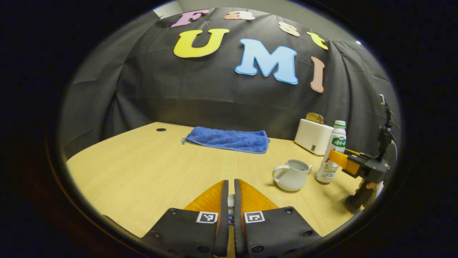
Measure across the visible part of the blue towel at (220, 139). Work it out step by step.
Actual size ≈ 37.4 cm
Endpoints: (185, 137), (268, 142)
Apparent size = sqrt((268 - 185)^2 + (142 - 137)^2) = 83 px
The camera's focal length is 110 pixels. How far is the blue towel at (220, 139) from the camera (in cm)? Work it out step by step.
Depth = focal length * actual size / apparent size = 110 * 37.4 / 83 = 49.6 cm
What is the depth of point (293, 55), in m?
0.513
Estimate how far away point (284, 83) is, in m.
0.581
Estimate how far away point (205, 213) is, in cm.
6.2
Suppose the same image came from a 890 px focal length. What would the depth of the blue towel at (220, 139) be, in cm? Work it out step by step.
Depth = focal length * actual size / apparent size = 890 * 37.4 / 83 = 401.0 cm
